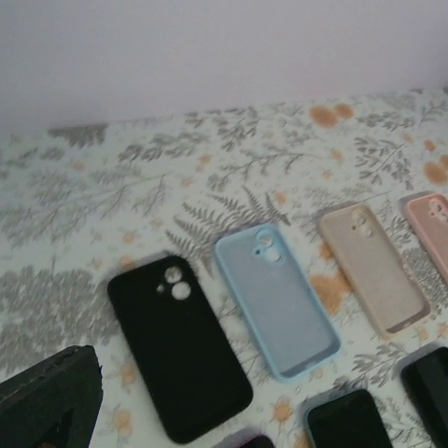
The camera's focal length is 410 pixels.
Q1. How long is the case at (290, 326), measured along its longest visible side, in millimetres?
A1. 152 mm.

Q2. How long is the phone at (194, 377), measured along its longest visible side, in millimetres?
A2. 151 mm.

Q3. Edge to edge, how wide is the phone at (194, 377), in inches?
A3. 3.0 in.

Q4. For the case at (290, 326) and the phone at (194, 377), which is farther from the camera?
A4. The case.

